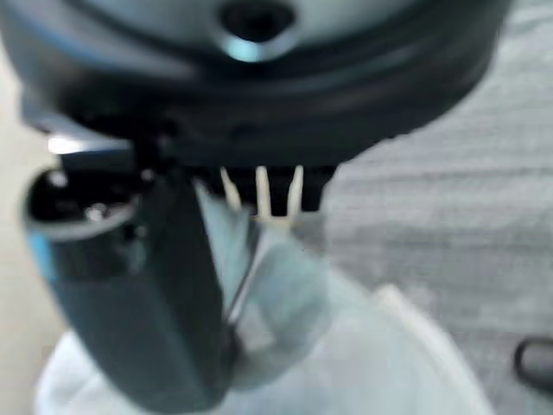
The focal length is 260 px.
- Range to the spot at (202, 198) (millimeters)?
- 102 mm
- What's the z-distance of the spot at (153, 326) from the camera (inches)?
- 3 in
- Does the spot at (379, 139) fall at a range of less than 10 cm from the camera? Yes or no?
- yes
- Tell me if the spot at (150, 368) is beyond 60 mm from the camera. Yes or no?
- yes
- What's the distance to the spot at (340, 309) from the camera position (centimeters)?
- 17 cm
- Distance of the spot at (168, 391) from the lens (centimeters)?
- 10 cm
